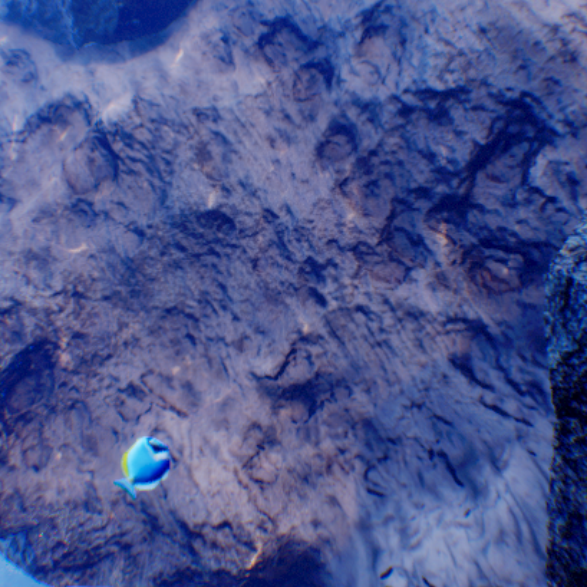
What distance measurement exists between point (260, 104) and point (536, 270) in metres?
3.33

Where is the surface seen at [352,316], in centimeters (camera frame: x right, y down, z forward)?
(60, 20, 483)

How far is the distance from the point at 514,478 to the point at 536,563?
0.58 meters

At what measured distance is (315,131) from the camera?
15.8ft

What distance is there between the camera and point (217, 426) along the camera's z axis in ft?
15.6

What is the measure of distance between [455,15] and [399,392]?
11.9ft

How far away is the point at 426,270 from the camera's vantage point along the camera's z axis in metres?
4.62

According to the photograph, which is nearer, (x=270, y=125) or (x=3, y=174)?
(x=270, y=125)

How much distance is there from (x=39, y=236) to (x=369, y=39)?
14.0 feet

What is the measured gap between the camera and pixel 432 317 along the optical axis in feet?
15.0

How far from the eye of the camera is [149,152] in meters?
5.01

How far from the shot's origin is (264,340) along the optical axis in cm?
499

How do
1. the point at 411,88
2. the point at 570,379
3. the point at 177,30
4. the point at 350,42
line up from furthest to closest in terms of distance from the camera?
the point at 177,30 > the point at 350,42 > the point at 411,88 > the point at 570,379

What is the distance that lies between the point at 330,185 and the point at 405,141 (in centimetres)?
87

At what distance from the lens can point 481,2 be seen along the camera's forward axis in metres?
3.88

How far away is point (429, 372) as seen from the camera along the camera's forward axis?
4.52 metres

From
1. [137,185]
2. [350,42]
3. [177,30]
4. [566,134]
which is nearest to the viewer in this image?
[566,134]

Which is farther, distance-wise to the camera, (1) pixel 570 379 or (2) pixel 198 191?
(2) pixel 198 191

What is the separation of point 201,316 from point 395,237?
2271 mm

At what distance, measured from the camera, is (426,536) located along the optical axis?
4231 millimetres

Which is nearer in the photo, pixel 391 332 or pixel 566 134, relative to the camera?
pixel 566 134

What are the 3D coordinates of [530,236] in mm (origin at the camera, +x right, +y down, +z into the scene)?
(2135, -541, 4148)

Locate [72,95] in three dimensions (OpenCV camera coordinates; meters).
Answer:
(-2.68, -2.41, 5.23)
